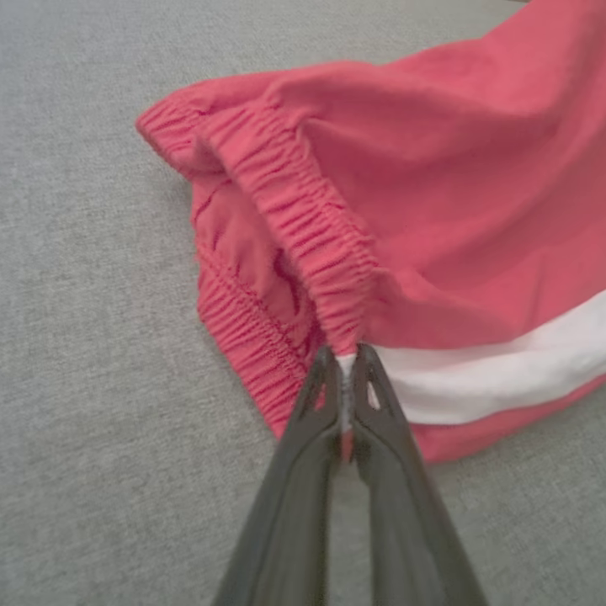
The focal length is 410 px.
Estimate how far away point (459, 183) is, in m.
0.135
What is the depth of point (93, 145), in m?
0.161
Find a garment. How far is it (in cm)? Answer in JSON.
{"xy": [481, 204], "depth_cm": 14.0}
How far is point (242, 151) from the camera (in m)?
0.102
